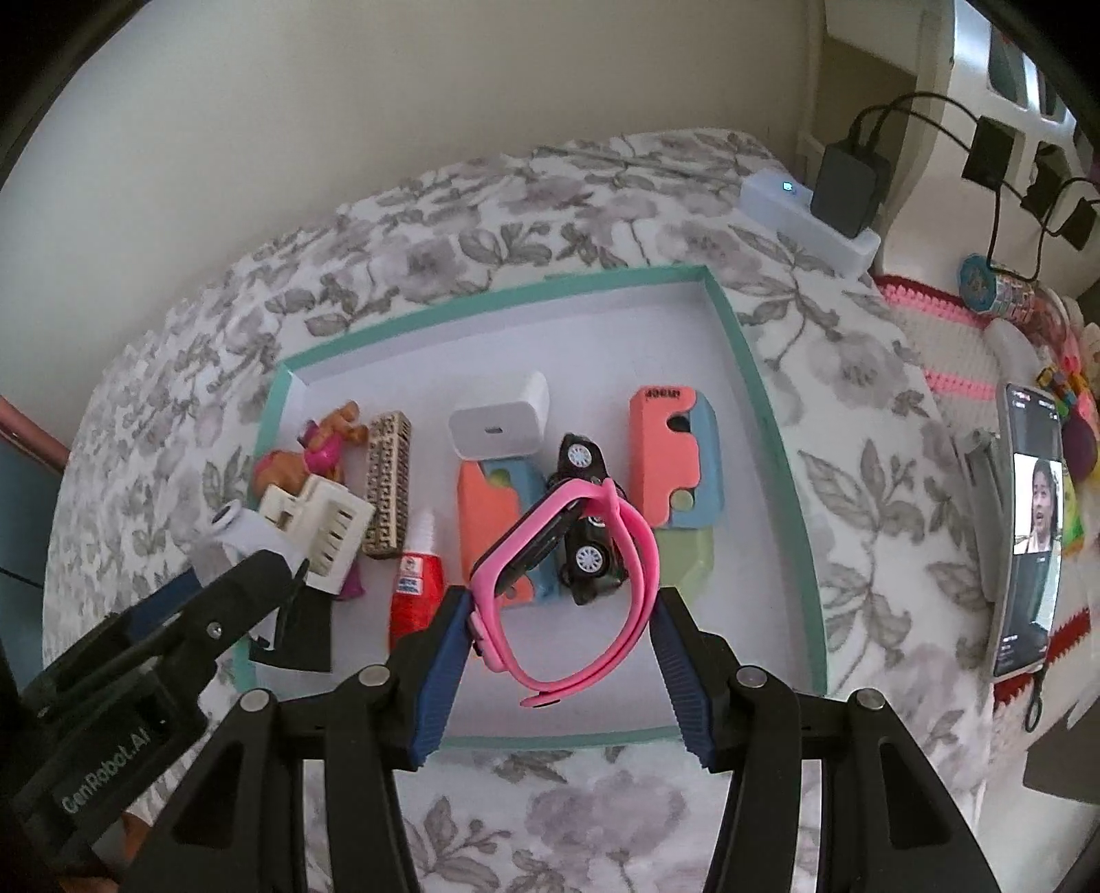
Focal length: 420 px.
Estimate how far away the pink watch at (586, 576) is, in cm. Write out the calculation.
Physical span ≈ 6.0 cm
Opposite edges: (486, 665), (646, 523)
Span in the image = √((646 - 486)² + (665 - 523)²) = 214 px
Depth = focal length · physical span / span in the image = 420 · 6.0 / 214 = 11.8 cm
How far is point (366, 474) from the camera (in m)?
0.21
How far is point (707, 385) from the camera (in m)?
0.21
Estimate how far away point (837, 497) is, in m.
0.18
